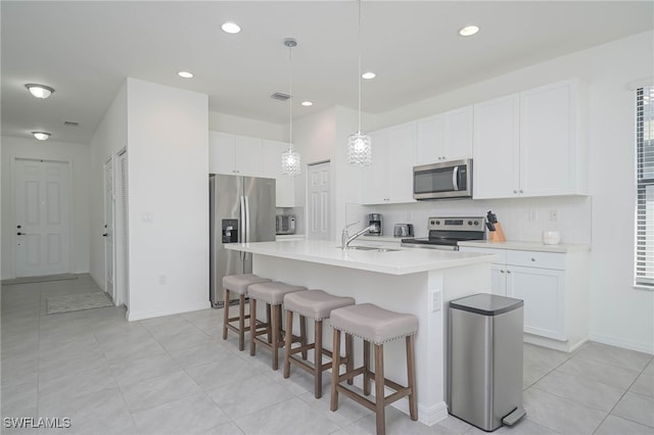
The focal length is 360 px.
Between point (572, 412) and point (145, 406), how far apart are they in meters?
2.58

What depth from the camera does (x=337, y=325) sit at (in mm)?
2125

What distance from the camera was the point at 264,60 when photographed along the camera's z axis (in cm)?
365

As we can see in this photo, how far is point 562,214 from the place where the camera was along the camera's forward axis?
11.7 feet

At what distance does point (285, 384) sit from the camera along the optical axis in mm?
2518

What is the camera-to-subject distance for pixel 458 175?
4.11 meters

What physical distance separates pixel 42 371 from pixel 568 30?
5038mm

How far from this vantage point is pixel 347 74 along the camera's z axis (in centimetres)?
400

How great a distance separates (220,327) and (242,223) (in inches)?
60.0

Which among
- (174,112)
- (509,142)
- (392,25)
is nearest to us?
(392,25)

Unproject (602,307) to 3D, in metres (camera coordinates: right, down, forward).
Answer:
(2.54, 0.83, 3.32)

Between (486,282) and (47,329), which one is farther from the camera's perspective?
(47,329)

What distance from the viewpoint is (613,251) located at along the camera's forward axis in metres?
3.25

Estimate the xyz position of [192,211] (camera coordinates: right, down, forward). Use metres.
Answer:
(-1.69, -0.07, 4.53)

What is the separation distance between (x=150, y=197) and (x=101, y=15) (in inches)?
77.1

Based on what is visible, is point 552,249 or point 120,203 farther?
point 120,203

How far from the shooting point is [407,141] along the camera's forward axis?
4.75m

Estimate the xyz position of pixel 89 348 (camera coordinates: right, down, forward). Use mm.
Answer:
(-2120, 1172, 3221)

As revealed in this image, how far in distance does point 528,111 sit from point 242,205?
352 cm

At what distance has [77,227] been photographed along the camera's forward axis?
750 centimetres

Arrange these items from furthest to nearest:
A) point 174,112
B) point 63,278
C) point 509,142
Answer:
point 63,278 → point 174,112 → point 509,142

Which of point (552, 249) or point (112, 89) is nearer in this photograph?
point (552, 249)

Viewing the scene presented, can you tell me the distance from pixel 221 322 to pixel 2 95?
4085 millimetres
